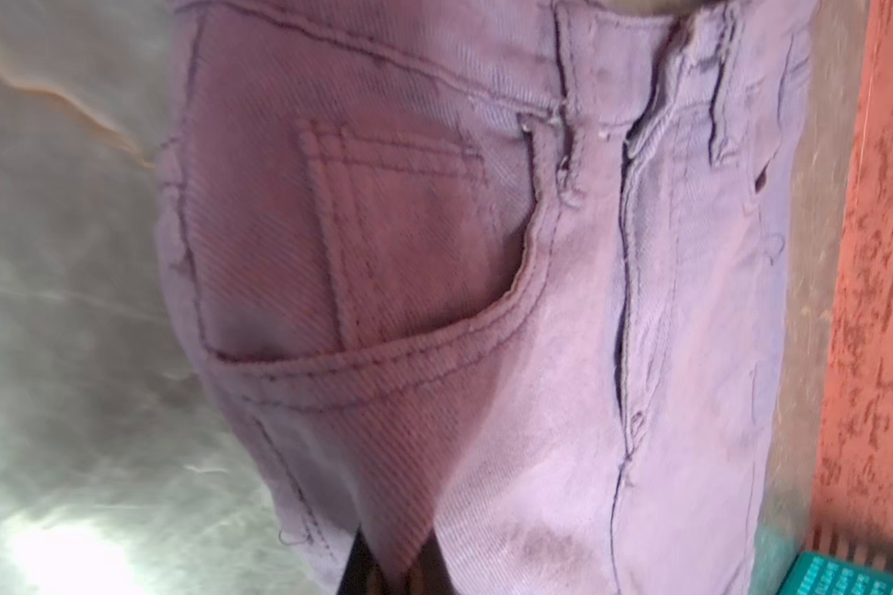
**Question:** To line the hand up with the cloth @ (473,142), how far left or right, and how far up or down (inches)? Just the number. Count left and up as positive.
**Answer:** -1.0, +2.8

**Question:** How far forward, along the gripper's axis, is the cloth from the tips of the jaws (inches)? Just the number.
**Answer:** 2.8

**Question:** side-to-side offset of the waistband from fingertips
Measure in inches. Just the number. Use signs: + is left.
**Answer:** -0.3

**Question:** Range to the waistband (inches)? Just the number.
**Answer:** 4.4

